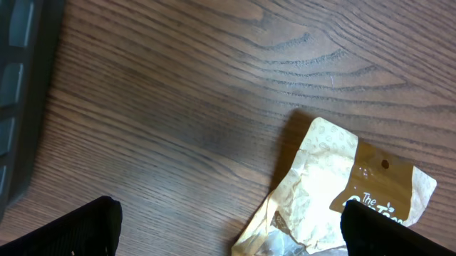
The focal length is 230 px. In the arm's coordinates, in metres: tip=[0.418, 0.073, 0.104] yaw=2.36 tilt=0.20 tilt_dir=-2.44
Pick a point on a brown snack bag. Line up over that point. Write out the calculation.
Brown snack bag: at (343, 171)
Where the gripper would land: (225, 135)
Error right in the image ≈ 0.088 m
Error up in the image ≈ -0.017 m
Image right, in the arm's axes = (cos(yaw), sin(yaw)) = (cos(2.36), sin(2.36)) = (-0.710, 0.704)
Image up, in the arm's axes = (-sin(yaw), cos(yaw)) = (-0.704, -0.710)
Move = error right × image right + error up × image up = 0.088 × (-0.710, 0.704) + (-0.017) × (-0.704, -0.710) = (-0.051, 0.074) m
New position = tip + move = (0.418, 0.073) + (-0.051, 0.074) = (0.367, 0.147) m
Distance to move = √((-0.051)² + 0.074²) = 0.090 m
Lined up already (within 0.02 m)? 0.090 ≥ 0.02, so no
